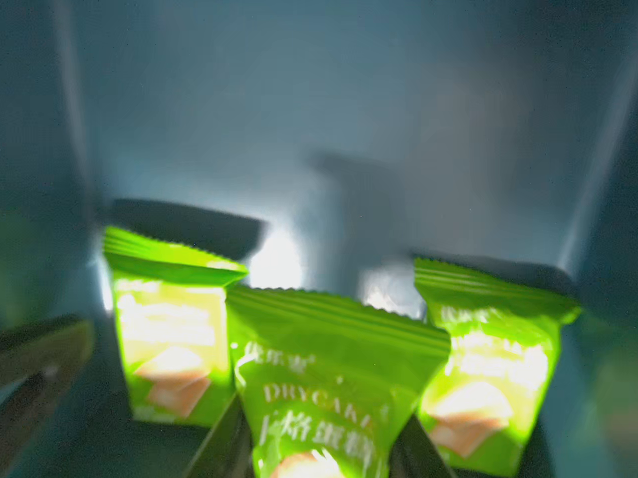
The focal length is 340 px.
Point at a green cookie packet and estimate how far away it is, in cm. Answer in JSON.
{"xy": [170, 280], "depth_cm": 10.6}
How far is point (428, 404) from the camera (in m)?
0.111
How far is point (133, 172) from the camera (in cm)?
11.5
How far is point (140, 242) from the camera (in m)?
0.112
